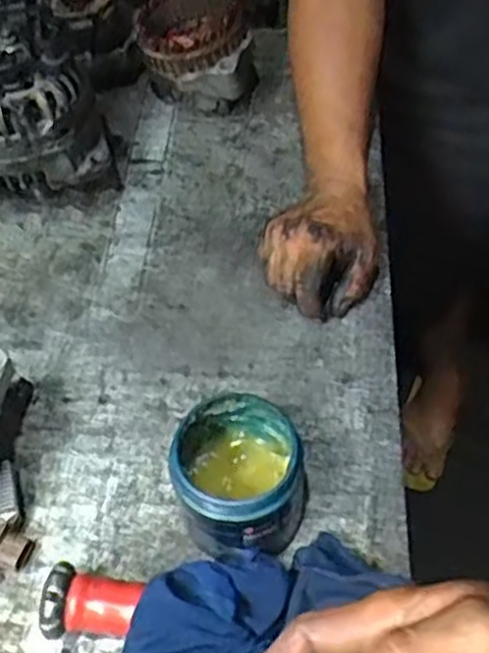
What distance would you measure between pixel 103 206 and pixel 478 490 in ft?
3.41

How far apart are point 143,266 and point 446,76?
41.1 cm

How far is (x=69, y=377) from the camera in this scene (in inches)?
27.14

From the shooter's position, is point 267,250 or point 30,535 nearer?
point 30,535

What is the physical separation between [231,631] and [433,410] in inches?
44.39

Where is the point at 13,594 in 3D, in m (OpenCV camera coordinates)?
(-0.173, 0.200, 0.573)

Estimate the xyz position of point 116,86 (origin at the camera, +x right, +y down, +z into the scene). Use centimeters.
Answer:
(-15.5, -29.1, 92.8)

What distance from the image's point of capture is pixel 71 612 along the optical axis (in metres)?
0.53

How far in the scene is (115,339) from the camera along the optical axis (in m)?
0.71

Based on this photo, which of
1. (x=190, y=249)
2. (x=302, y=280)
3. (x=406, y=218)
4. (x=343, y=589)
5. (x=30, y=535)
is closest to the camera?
(x=343, y=589)

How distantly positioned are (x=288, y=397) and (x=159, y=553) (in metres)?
0.17

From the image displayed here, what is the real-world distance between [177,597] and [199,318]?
0.29 meters

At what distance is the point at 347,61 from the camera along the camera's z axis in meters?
0.74

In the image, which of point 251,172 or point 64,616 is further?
point 251,172

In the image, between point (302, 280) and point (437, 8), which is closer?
point (302, 280)

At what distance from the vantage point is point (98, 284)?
2.481 feet

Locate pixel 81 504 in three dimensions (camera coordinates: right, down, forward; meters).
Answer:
(-0.130, 0.142, 0.615)

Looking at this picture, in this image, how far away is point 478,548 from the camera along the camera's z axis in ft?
5.09

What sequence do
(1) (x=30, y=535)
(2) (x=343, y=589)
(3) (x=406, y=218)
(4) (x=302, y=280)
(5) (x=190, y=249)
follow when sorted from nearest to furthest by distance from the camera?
1. (2) (x=343, y=589)
2. (1) (x=30, y=535)
3. (4) (x=302, y=280)
4. (5) (x=190, y=249)
5. (3) (x=406, y=218)

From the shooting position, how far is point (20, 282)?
0.76 meters

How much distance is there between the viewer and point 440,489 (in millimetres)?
1573

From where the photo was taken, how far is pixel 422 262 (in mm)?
1238

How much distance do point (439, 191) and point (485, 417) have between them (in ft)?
1.93
